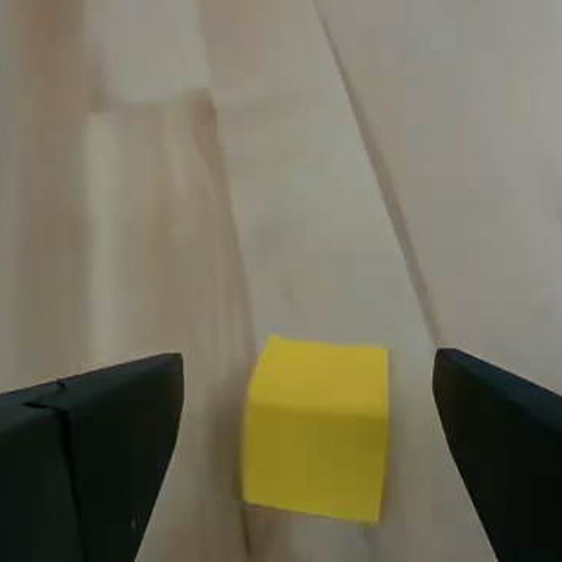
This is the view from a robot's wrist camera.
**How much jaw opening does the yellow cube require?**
about 3 cm

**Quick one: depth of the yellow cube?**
about 11 cm

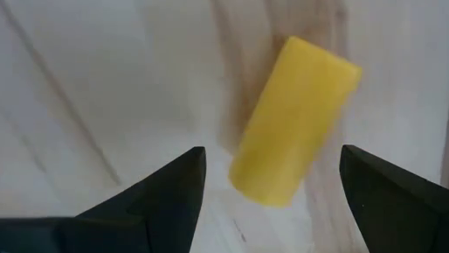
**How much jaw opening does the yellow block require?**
about 3 cm

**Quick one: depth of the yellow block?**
about 10 cm

